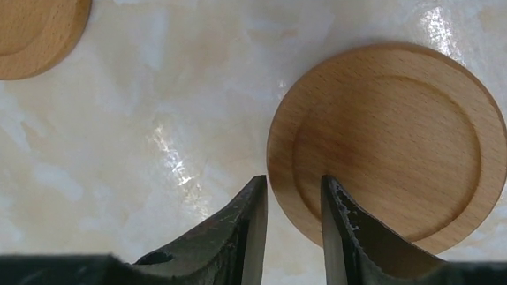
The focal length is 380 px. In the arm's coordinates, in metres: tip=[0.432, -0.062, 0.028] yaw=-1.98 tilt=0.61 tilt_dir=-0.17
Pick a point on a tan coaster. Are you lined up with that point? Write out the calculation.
Tan coaster: pixel (388, 123)
Going straight down, the gripper lands at: (296, 178)
Offset right in the image ~ 0.034 m
Offset up in the image ~ 0.024 m
Image right, in the arm's axes = (cos(yaw), sin(yaw)) = (cos(-1.98), sin(-1.98)) = (-0.398, -0.917)
Image up, in the arm's axes = (-sin(yaw), cos(yaw)) = (0.917, -0.398)
Move = offset right * image right + offset up * image up = 0.034 * (-0.398, -0.917) + 0.024 * (0.917, -0.398) = (0.008, -0.041) m
Goal = tip + move = (0.432, -0.062) + (0.008, -0.041) = (0.440, -0.103) m
Length of the move = sqrt(0.008**2 + (-0.041)**2) = 0.042 m
Lined up (within 0.02 m)? 0.042 >= 0.02, so no
